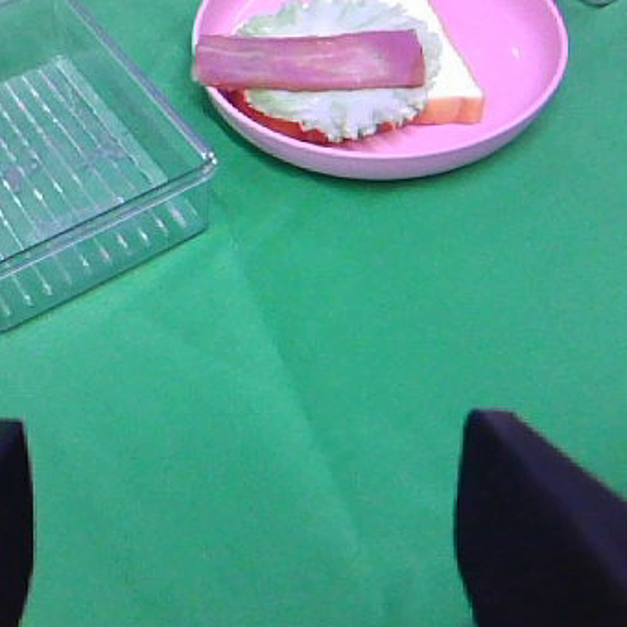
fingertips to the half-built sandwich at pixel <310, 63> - 0.40 m.
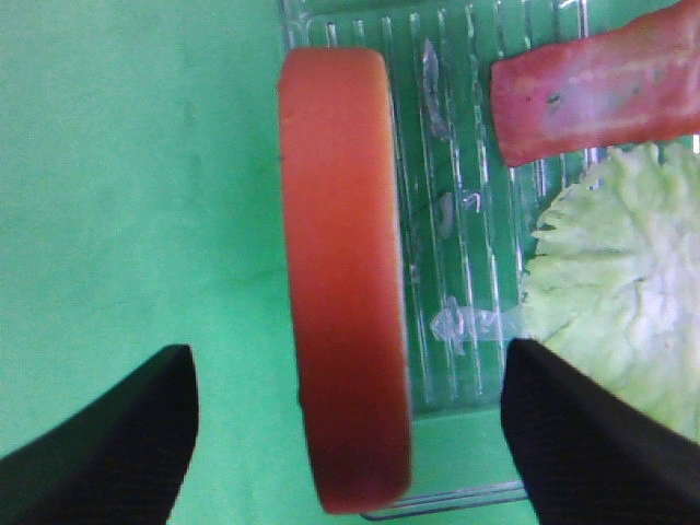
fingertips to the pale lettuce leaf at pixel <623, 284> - 0.14 m.
